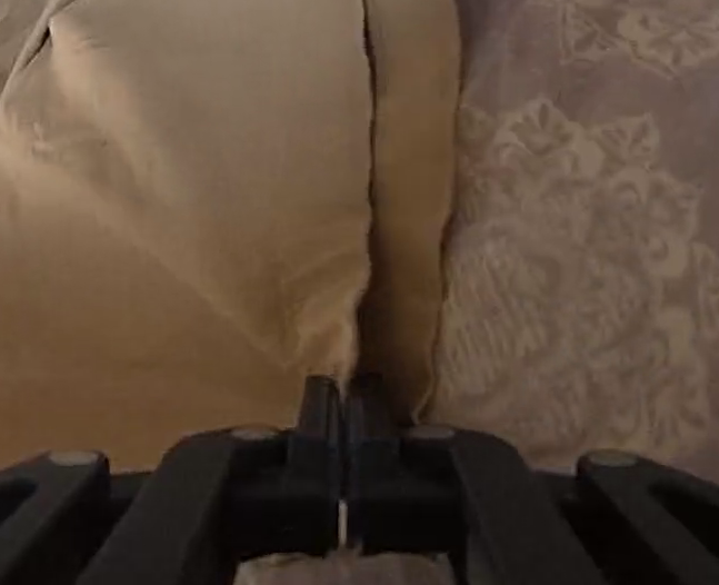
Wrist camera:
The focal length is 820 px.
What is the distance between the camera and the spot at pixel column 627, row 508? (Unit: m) 0.078 m.
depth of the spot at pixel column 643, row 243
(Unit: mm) 143 mm.
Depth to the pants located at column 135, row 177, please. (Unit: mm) 226 mm.
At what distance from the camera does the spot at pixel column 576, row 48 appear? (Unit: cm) 17.2 cm.
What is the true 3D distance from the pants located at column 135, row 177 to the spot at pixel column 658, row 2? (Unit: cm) 14.6 cm.
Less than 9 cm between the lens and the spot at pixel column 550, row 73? No.
